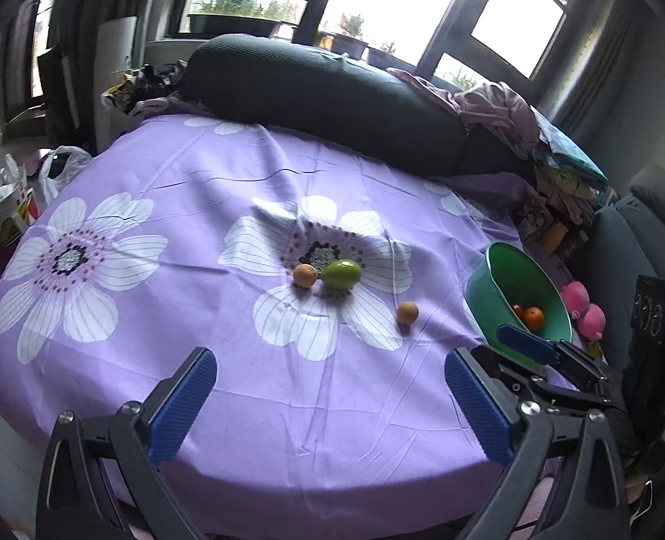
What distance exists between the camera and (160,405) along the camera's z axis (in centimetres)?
6.7

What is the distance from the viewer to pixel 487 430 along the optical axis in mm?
68

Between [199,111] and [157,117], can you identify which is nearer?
[157,117]

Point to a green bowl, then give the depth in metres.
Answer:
(481, 288), 0.316 metres

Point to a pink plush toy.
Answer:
(584, 306)

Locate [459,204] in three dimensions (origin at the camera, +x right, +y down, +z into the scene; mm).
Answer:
(287, -150, 564)

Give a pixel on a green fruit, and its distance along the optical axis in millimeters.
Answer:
[342, 274], 301 millimeters

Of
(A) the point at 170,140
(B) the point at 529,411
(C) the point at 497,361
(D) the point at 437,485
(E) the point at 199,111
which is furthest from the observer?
(E) the point at 199,111

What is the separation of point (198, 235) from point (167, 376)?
6.52 inches

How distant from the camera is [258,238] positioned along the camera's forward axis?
0.978ft

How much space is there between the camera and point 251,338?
21.9 cm

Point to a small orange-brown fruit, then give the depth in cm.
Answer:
(305, 276), 28.9 cm

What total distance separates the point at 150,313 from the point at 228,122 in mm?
480

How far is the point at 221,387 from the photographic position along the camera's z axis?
0.580 feet

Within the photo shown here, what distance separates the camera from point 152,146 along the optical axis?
376mm

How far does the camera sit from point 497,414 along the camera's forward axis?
0.065 metres

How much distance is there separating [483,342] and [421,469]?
173mm

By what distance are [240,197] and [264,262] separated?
105 mm

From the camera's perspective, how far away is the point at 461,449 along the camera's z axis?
0.632 feet

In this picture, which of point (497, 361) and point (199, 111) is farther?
point (199, 111)

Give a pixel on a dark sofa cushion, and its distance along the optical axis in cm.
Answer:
(324, 91), 54.2 cm

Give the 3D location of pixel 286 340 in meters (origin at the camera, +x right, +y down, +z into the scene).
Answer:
(-0.042, 0.064, 0.241)
